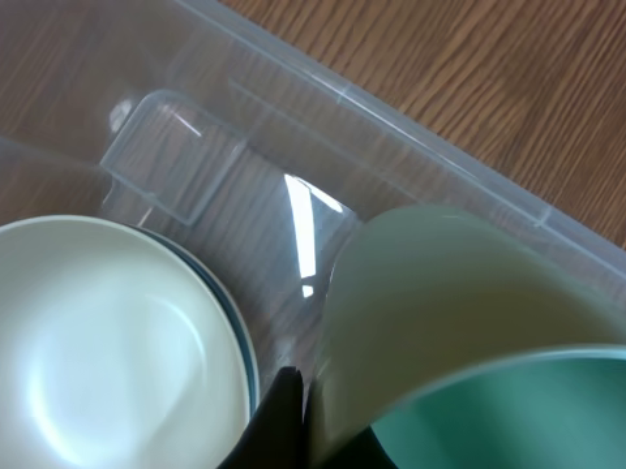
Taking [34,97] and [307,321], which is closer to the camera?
[307,321]

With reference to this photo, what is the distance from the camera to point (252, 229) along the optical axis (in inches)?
11.05

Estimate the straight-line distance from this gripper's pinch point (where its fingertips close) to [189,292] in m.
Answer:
0.15

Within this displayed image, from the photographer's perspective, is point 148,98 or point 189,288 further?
point 148,98

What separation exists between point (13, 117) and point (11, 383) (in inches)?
7.22

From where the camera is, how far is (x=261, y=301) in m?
0.28

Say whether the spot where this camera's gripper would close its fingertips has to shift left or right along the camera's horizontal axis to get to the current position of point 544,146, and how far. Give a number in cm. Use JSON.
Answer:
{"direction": "right", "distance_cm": 15.2}

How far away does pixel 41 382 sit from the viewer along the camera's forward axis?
24.0 centimetres

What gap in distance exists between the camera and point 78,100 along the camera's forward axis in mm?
295

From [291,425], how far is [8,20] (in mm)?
368

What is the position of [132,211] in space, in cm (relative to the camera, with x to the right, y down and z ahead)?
(-12.2, -1.5, 28.6)

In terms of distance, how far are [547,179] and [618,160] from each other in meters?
0.05

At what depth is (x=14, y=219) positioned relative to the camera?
11.44 inches

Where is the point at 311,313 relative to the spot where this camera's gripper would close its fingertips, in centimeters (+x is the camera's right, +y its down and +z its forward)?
(0.0, 1.7, 17.9)

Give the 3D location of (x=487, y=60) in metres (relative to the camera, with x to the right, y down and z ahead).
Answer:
(0.116, -0.116, 0.281)

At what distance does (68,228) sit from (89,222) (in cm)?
1.6

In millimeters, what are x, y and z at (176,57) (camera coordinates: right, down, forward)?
(-95, -123, 293)

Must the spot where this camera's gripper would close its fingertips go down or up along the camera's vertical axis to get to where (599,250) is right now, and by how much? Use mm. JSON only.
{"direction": "up", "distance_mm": 28}

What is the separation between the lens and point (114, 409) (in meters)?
0.24

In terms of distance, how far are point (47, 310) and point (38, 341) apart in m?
0.02

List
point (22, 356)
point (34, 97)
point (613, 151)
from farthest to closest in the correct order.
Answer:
point (34, 97) → point (613, 151) → point (22, 356)

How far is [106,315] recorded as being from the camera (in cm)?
24.5

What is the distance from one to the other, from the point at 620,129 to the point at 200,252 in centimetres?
28.6

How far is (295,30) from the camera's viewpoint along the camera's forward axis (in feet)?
0.95

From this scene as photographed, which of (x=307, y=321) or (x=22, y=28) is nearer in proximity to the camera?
(x=307, y=321)

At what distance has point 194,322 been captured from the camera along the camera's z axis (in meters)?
0.24

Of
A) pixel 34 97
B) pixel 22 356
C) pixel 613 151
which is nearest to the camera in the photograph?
pixel 22 356
